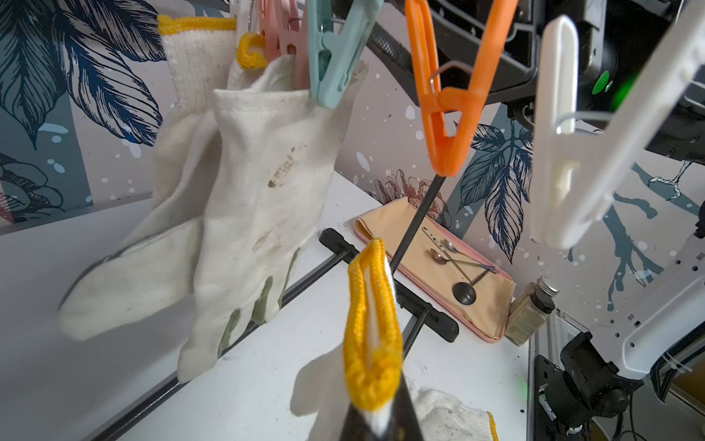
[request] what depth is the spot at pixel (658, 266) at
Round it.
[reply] roughly 59 centimeters
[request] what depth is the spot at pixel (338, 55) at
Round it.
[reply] roughly 14 centimeters
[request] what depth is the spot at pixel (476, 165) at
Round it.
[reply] roughly 73 centimeters
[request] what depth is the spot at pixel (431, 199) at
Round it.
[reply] roughly 47 centimeters
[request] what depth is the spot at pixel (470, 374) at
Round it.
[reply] roughly 48 centimeters
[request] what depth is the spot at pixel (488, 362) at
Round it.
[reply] roughly 51 centimeters
